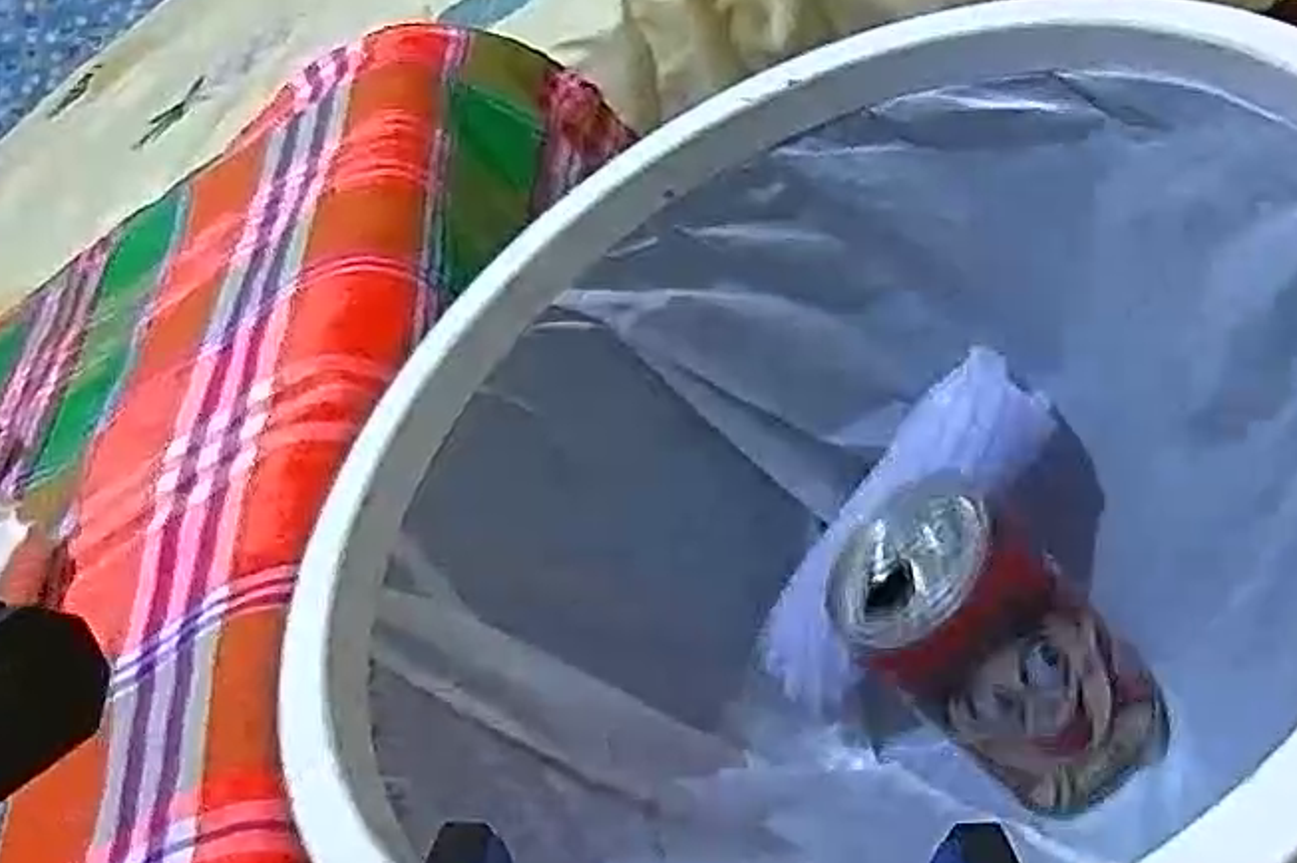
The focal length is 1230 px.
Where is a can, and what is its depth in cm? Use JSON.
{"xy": [953, 607], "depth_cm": 27.7}
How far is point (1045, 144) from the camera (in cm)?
26.9
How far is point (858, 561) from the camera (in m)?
0.299
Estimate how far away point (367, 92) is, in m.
0.464
